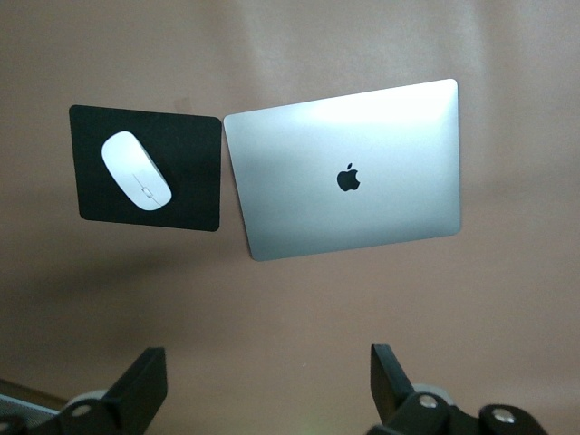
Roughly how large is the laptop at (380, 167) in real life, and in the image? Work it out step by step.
Actual size: about 30.3 cm
Edge pixels: (238, 190), (459, 155)
Apparent size = sqrt((459 - 238)^2 + (190 - 155)^2) = 224 px
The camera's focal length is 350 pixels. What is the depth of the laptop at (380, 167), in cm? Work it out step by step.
Distance = focal length * actual size / apparent size = 350 * 30.3 / 224 = 47.3 cm
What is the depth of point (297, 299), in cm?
54.3
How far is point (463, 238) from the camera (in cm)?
50.6
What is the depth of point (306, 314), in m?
0.550
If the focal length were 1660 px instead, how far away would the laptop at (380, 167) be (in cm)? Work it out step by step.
Distance = focal length * actual size / apparent size = 1660 * 30.3 / 224 = 224.5 cm
